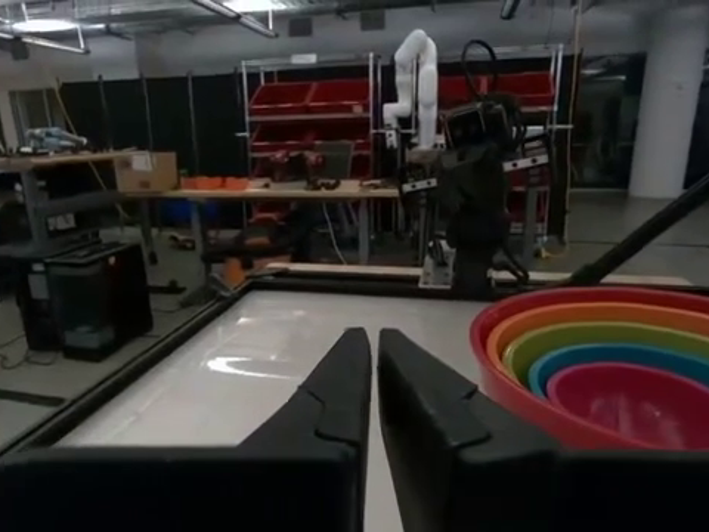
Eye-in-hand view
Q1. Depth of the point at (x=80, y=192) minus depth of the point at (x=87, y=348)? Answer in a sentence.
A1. The extra depth of the point at (x=80, y=192) over the point at (x=87, y=348) is 99.1 cm.

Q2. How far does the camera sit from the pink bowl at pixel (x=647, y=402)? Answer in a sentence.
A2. The pink bowl at pixel (x=647, y=402) has a depth from the camera of 35.9 cm.

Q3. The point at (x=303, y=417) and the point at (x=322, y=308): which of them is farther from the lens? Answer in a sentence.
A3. In terms of distance to the camera, between the point at (x=303, y=417) and the point at (x=322, y=308) the larger belongs to the point at (x=322, y=308).

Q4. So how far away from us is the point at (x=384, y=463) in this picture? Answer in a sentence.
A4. In this image, the depth of the point at (x=384, y=463) is roughly 38.5 cm.

